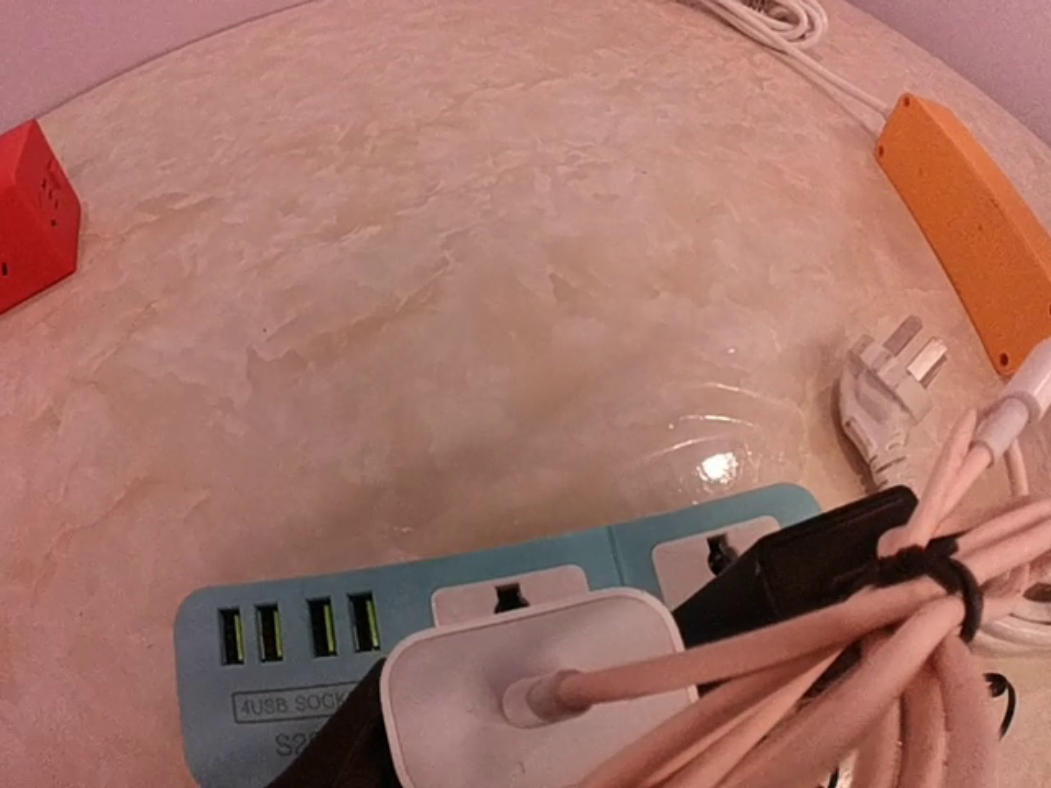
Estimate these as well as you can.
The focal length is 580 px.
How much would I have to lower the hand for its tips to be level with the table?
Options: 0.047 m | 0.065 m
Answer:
0.047 m
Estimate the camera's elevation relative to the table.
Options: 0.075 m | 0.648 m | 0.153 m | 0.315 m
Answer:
0.153 m
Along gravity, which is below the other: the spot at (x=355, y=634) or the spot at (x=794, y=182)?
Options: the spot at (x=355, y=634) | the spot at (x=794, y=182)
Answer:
the spot at (x=794, y=182)
